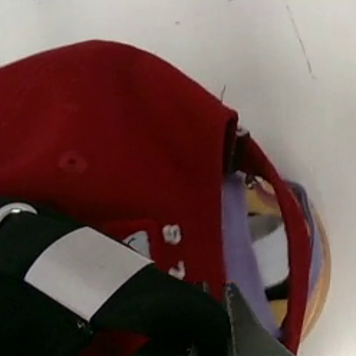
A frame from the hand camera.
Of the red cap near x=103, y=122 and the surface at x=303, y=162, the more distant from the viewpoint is the surface at x=303, y=162.
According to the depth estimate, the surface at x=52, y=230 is 0.135 m from the camera.
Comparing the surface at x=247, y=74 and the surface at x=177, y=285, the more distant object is the surface at x=247, y=74.
